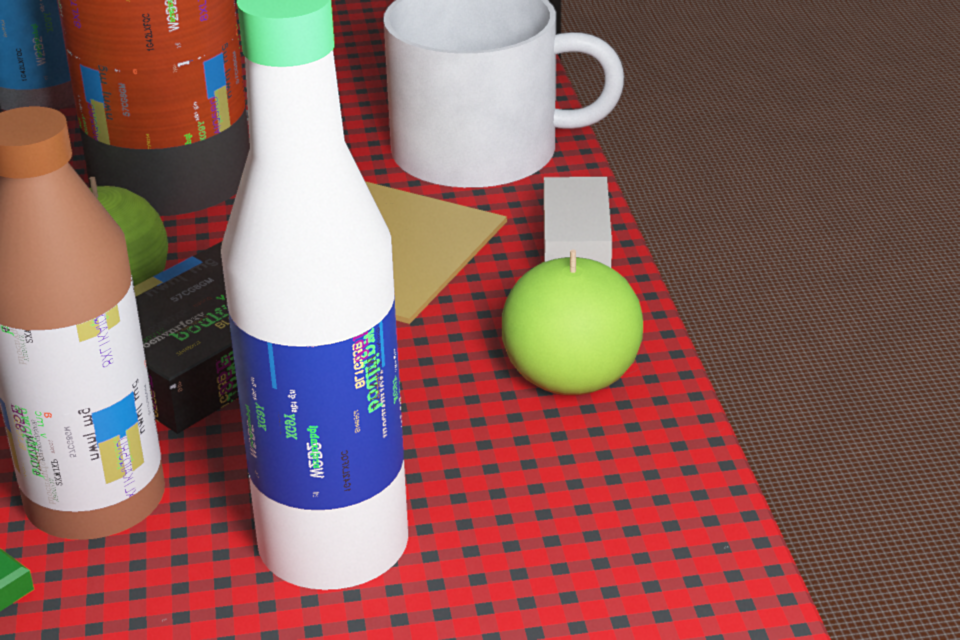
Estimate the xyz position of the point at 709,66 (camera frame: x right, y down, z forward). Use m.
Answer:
(0.397, -0.439, 2.940)

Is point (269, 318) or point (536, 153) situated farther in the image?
point (536, 153)

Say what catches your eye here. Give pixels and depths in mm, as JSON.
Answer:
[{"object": "block", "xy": [577, 218], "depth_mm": 813}]

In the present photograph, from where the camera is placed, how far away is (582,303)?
2.356 feet

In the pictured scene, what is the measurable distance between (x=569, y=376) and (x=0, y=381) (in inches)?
9.22

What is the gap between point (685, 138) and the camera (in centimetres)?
272.8

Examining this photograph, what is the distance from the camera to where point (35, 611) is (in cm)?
64.7

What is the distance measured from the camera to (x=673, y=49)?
2998 mm

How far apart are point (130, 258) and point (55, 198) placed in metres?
0.178

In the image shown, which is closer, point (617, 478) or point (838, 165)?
point (617, 478)

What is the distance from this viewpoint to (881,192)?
8.449ft

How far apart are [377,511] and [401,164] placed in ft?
1.054

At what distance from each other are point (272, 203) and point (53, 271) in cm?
9.7

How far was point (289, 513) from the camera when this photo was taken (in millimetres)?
635

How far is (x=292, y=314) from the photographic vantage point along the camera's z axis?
0.581m

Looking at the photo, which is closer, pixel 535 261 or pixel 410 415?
pixel 410 415

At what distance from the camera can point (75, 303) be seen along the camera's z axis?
0.620m

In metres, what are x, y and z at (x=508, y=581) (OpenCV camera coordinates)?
(0.011, 0.101, 0.655)
